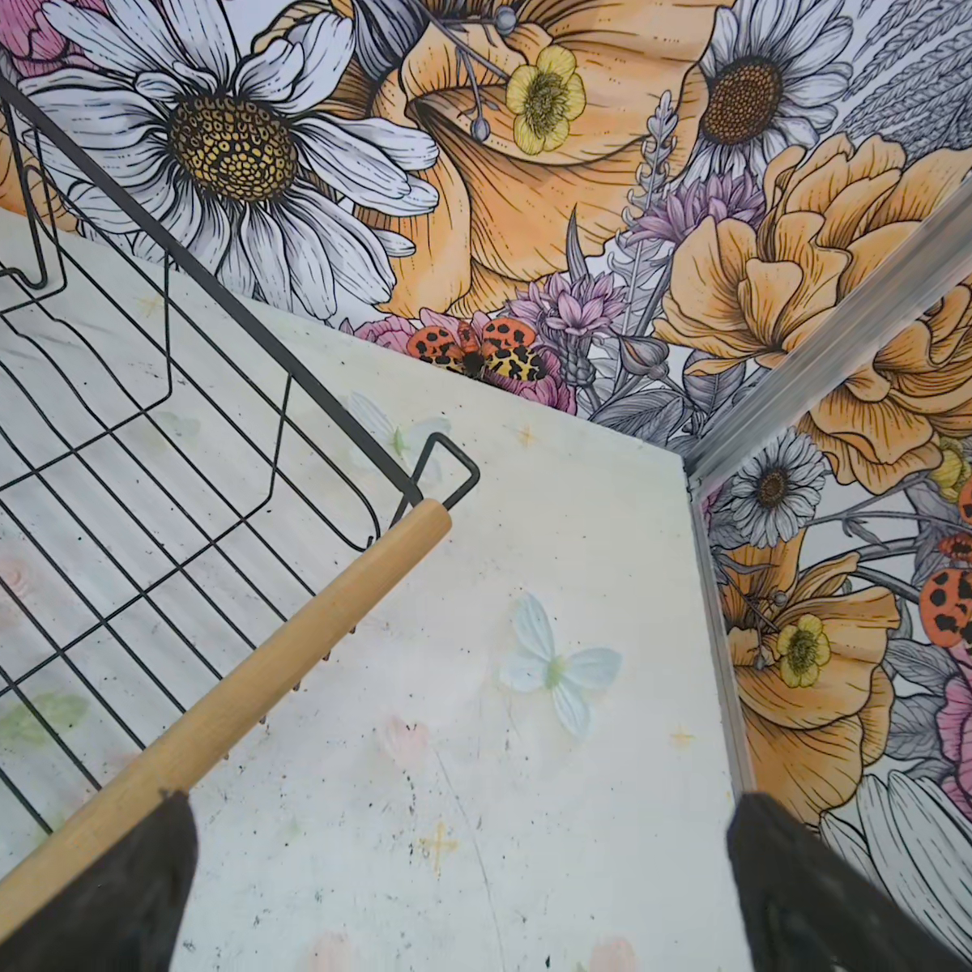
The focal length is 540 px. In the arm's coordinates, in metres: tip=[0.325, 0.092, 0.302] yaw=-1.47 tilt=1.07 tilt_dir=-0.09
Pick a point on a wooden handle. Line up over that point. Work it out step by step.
Wooden handle: at (207, 731)
Where the gripper would land: (302, 875)
Error right in the picture ≈ -0.052 m
Error up in the picture ≈ 0.032 m
Picture right, in the arm's axes = (cos(yaw), sin(yaw)) = (cos(-1.47), sin(-1.47)) = (0.101, -0.995)
Picture up, in the arm's axes = (-sin(yaw), cos(yaw)) = (0.995, 0.101)
Move = error right × picture right + error up × picture up = -0.052 × (0.101, -0.995) + 0.032 × (0.995, 0.101) = (0.027, 0.055) m
New position = tip + move = (0.325, 0.092) + (0.027, 0.055) = (0.352, 0.147) m
Length of the move = √(0.027² + 0.055²) = 0.061 m
Lined up before the move (within 0.02 m)? 0.061 ≥ 0.02, so no
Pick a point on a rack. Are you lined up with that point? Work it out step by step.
Rack: at (40, 480)
Where the gripper would land: (302, 875)
Error right in the picture ≈ -0.215 m
Error up in the picture ≈ 0.223 m
Picture right, in the arm's axes = (cos(yaw), sin(yaw)) = (cos(-1.47), sin(-1.47)) = (0.101, -0.995)
Picture up, in the arm's axes = (-sin(yaw), cos(yaw)) = (0.995, 0.101)
Move = error right × picture right + error up × picture up = -0.215 × (0.101, -0.995) + 0.223 × (0.995, 0.101) = (0.200, 0.236) m
New position = tip + move = (0.325, 0.092) + (0.200, 0.236) = (0.525, 0.328) m
Length of the move = √(0.200² + 0.236²) = 0.309 m
Lined up (within 0.02 m)? 0.309 ≥ 0.02, so no
